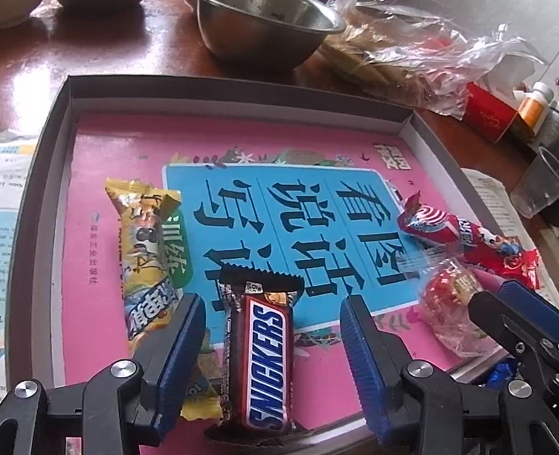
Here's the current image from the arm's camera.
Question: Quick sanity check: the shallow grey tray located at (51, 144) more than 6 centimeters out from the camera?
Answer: yes

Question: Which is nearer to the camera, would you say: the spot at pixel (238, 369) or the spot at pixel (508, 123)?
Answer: the spot at pixel (238, 369)

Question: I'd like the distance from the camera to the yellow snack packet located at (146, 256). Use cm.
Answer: 13.1 centimeters

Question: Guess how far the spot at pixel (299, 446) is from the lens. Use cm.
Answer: 11.9 centimeters

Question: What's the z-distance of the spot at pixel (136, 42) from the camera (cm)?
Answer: 30.4 centimeters

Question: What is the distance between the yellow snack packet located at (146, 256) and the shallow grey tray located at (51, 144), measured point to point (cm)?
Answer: 9.8 centimeters

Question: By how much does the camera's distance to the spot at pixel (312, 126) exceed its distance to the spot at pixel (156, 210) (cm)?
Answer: 12.8 centimeters

